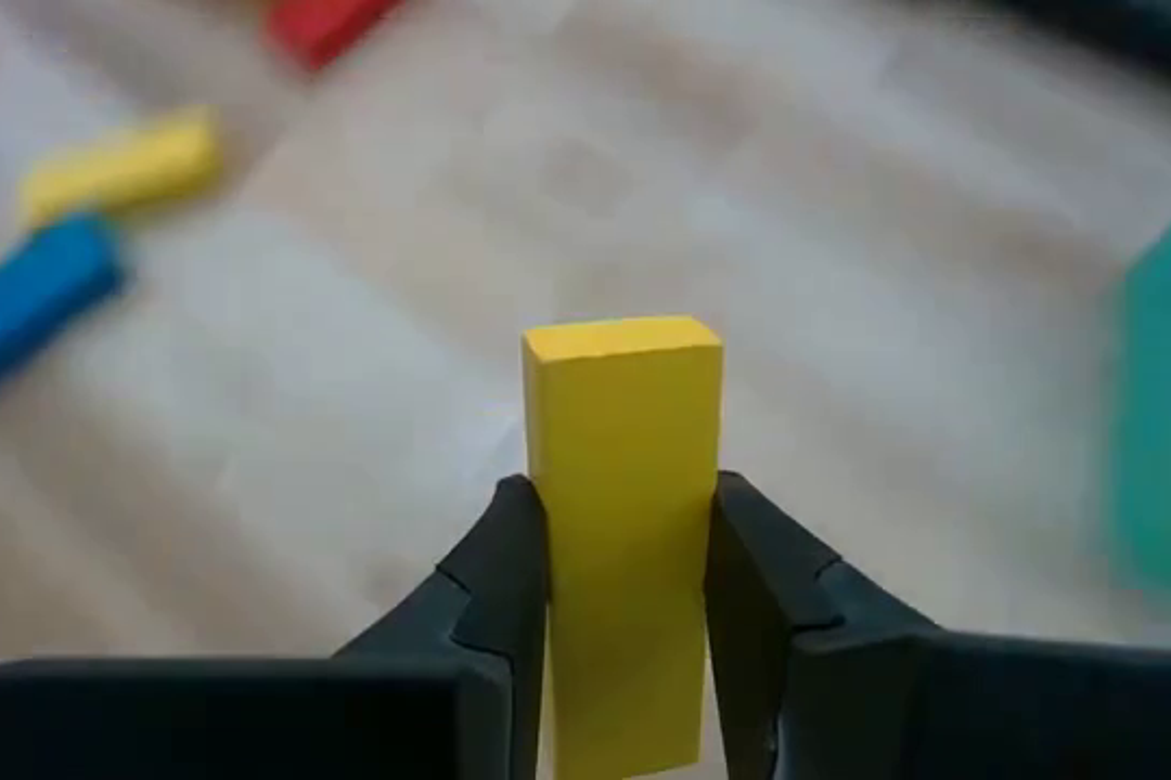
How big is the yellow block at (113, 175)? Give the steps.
Real span: about 7.8 cm
Opposite edges: (22, 206), (218, 141)
Span in the image = sqrt((218 - 22)^2 + (206 - 141)^2) = 206 px
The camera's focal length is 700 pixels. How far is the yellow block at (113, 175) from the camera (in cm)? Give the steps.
Depth = focal length * real span / span in the image = 700 * 7.8 / 206 = 26.5 cm
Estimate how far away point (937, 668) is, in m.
0.043
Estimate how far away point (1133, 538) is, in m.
0.199
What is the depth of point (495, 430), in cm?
23.1
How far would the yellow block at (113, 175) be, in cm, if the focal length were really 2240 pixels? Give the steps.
Depth = focal length * real span / span in the image = 2240 * 7.8 / 206 = 84.8 cm
